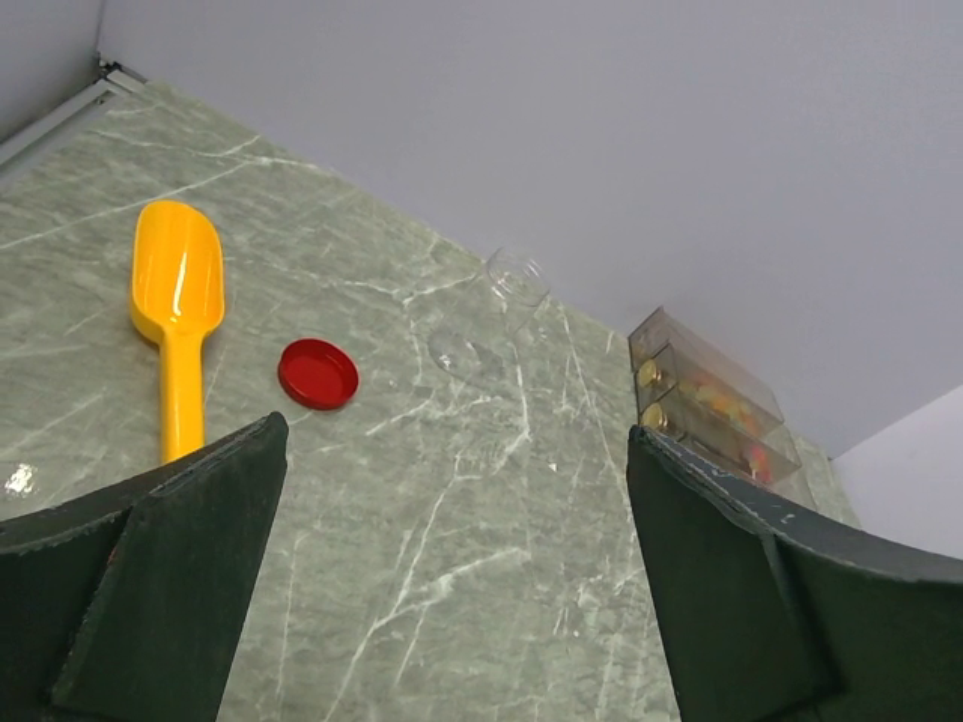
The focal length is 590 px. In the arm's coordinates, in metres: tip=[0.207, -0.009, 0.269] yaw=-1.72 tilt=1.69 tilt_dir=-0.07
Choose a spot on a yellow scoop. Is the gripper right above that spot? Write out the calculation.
Yellow scoop: pixel (178, 263)
Spot straight below the gripper: (191, 714)
Gap right in the picture ≈ -0.115 m
Gap up in the picture ≈ 0.250 m
Picture right, in the arm's axes = (cos(yaw), sin(yaw)) = (cos(-1.72), sin(-1.72)) = (-0.149, -0.989)
Picture up, in the arm's axes = (-sin(yaw), cos(yaw)) = (0.989, -0.149)
Move = gap right × picture right + gap up × picture up = -0.115 × (-0.149, -0.989) + 0.250 × (0.989, -0.149) = (0.264, 0.076) m
Target = tip + move = (0.207, -0.009) + (0.264, 0.076) = (0.471, 0.067) m
Length of the move = √(0.264² + 0.076²) = 0.275 m
Lined up (within 0.02 m)? 0.275 ≥ 0.02, so no
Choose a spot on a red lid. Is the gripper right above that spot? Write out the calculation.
Red lid: pixel (316, 372)
Spot straight below the gripper: (191, 714)
Gap right in the picture ≈ 0.007 m
Gap up in the picture ≈ 0.254 m
Picture right, in the arm's axes = (cos(yaw), sin(yaw)) = (cos(-1.72), sin(-1.72)) = (-0.149, -0.989)
Picture up, in the arm's axes = (-sin(yaw), cos(yaw)) = (0.989, -0.149)
Move = gap right × picture right + gap up × picture up = 0.007 × (-0.149, -0.989) + 0.254 × (0.989, -0.149) = (0.250, -0.045) m
Target = tip + move = (0.207, -0.009) + (0.250, -0.045) = (0.457, -0.054) m
Length of the move = √(0.250² + (-0.045)²) = 0.254 m
Lined up (within 0.02 m)? 0.254 ≥ 0.02, so no
